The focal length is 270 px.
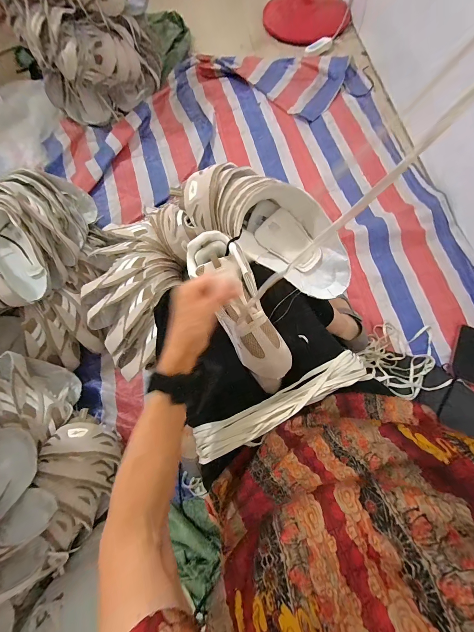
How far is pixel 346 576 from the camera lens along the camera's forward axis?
6.79 inches

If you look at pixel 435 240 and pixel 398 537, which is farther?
pixel 435 240

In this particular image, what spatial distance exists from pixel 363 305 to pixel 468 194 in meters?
0.451

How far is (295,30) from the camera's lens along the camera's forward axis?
3.787ft

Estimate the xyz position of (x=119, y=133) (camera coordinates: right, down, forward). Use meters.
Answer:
(-0.437, -0.676, 0.996)

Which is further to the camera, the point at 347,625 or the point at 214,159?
the point at 214,159

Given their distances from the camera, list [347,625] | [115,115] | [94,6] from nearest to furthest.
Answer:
[347,625] < [94,6] < [115,115]

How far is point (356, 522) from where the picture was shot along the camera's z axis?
189mm

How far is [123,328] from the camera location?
0.605 m

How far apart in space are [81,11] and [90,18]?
0.97 inches

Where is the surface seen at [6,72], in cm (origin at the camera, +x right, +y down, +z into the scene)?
(-107.1, -113.1, 124.7)

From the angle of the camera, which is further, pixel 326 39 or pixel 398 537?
pixel 326 39

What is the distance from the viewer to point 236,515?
0.329 m

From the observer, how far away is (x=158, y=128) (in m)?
1.010

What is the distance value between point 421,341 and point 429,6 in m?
1.136

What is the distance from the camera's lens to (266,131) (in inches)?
40.05

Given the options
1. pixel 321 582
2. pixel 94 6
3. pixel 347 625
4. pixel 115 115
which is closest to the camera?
pixel 347 625

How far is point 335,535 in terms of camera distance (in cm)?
19.4

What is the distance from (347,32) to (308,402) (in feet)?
5.050

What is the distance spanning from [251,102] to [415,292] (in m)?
0.952

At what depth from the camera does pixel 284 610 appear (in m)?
0.165

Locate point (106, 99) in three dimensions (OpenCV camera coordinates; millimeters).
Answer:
(-530, -877, 1087)

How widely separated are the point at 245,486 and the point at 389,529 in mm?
212
